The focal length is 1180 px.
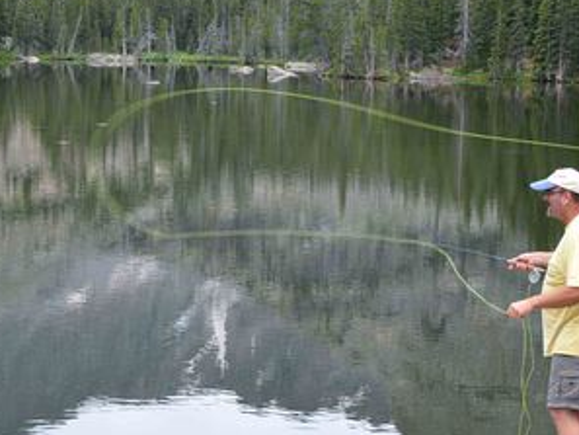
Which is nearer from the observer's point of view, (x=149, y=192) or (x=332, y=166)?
(x=149, y=192)

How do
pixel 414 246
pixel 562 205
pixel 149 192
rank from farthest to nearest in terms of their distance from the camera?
pixel 149 192, pixel 414 246, pixel 562 205

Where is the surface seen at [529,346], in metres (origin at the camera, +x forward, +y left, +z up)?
(17.45, -3.55, -1.90)

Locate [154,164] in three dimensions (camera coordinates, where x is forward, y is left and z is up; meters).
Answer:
(38.11, 4.35, 1.70)

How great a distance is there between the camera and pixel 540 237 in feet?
85.6

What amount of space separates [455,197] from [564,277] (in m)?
23.7

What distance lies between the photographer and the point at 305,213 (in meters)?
29.5

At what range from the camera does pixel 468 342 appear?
59.0 feet

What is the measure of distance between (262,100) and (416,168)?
36814mm

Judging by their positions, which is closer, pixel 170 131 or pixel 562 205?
pixel 562 205

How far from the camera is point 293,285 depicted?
71.8ft

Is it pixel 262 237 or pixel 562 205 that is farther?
pixel 262 237

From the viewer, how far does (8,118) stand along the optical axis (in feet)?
176

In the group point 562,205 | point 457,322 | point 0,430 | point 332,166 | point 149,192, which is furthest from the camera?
point 332,166

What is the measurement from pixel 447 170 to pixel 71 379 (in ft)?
76.1

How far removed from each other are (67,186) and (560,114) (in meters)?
35.8

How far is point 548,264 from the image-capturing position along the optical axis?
8.51m

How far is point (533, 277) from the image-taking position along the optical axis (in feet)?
32.0

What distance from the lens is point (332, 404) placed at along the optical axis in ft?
50.8

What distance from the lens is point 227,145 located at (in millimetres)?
44227

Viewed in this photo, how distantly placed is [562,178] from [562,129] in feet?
146

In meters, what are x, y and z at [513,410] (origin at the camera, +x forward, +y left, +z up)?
(14.85, -2.82, -2.43)

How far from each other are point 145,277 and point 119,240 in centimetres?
353
